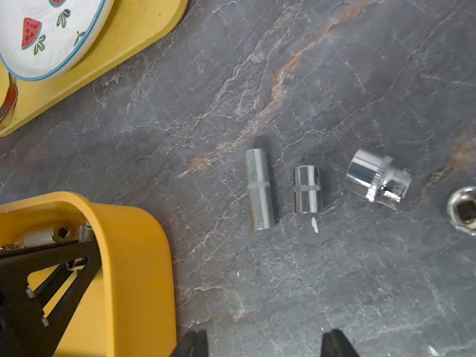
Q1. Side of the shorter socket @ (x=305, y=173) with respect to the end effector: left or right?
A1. right

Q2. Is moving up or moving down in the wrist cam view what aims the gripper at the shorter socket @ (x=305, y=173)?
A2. up

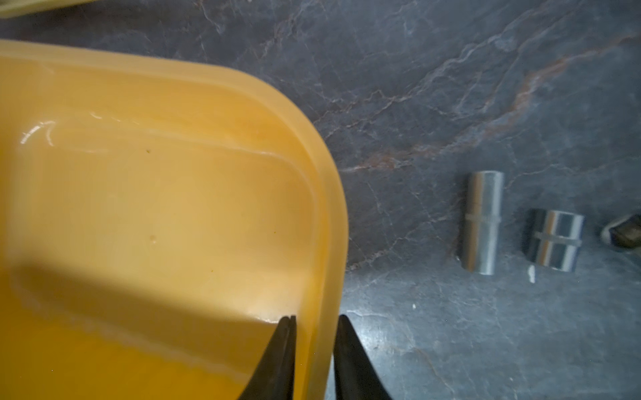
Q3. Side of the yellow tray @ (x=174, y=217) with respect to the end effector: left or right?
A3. left

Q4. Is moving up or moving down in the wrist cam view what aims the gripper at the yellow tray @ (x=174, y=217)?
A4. up

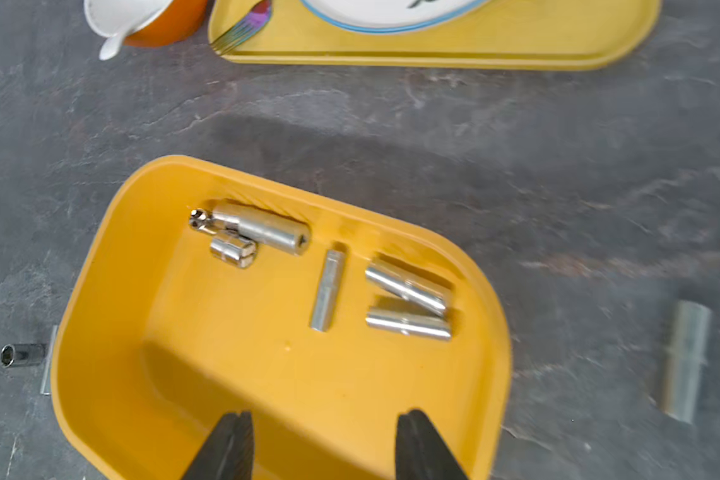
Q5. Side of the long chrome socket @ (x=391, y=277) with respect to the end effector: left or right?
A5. right

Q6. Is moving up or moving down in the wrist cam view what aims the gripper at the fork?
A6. up

